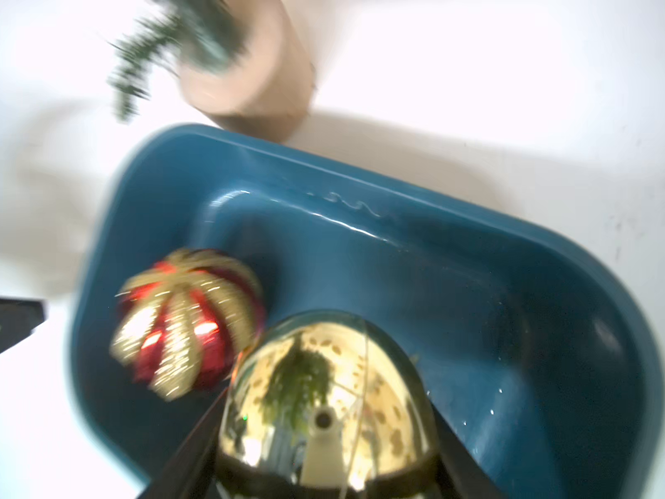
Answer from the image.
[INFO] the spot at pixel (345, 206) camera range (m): 0.164
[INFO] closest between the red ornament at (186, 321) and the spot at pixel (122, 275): red ornament at (186, 321)
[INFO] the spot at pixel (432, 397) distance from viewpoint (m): 0.161
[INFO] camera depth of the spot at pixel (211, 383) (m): 0.136
